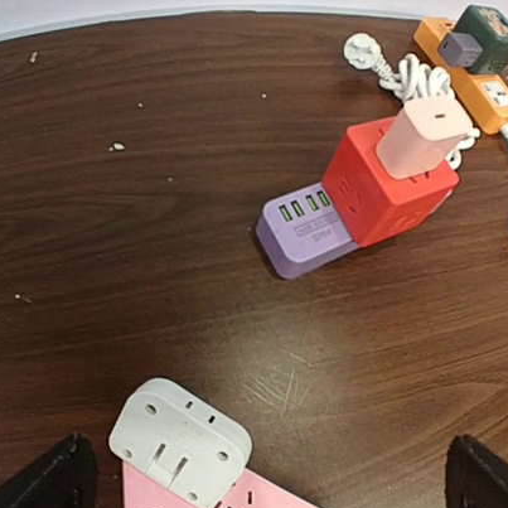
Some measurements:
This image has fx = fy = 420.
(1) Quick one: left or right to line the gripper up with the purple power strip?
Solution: right
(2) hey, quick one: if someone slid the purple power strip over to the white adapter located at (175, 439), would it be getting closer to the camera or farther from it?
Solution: closer
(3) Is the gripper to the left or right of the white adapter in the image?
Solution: right
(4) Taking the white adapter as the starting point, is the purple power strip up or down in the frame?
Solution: up
